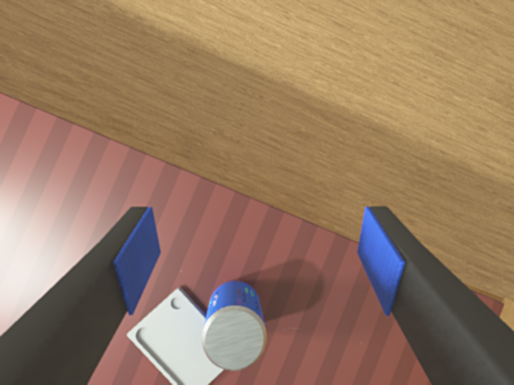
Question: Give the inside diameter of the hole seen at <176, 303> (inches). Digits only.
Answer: 0.7

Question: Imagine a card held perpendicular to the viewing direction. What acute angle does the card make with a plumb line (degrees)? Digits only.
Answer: 86

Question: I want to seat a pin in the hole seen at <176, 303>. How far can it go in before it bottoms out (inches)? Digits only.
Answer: 0.2

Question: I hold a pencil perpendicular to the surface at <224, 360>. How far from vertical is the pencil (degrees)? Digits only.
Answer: 1

